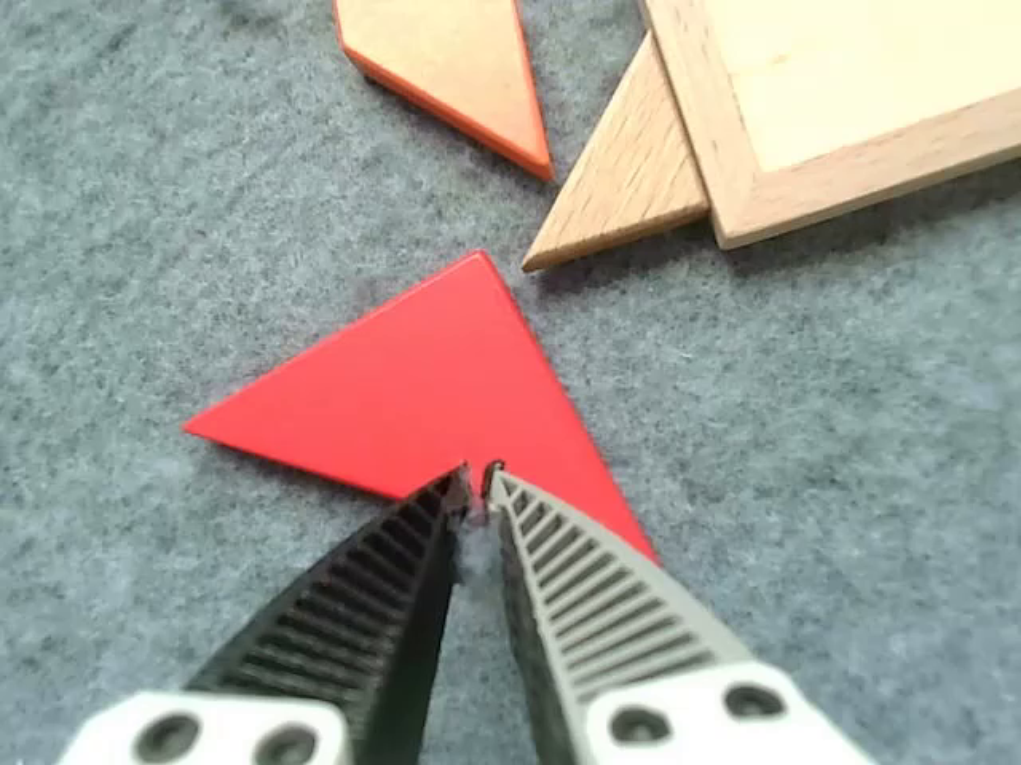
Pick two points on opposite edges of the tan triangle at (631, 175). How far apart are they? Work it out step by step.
Actual span ≈ 2.4 cm
Endpoints: (584, 150), (702, 214)
Span in the image = √((702 - 584)² + (214 - 150)²) = 134 px
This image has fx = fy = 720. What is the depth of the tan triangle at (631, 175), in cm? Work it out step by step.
Depth = focal length · actual span / span in the image = 720 · 2.4 / 134 = 12.9 cm
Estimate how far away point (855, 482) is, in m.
0.125
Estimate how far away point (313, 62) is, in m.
0.149
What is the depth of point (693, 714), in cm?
7.0
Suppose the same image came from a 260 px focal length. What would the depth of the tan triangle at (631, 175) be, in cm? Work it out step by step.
Depth = focal length · actual span / span in the image = 260 · 2.4 / 134 = 4.7 cm
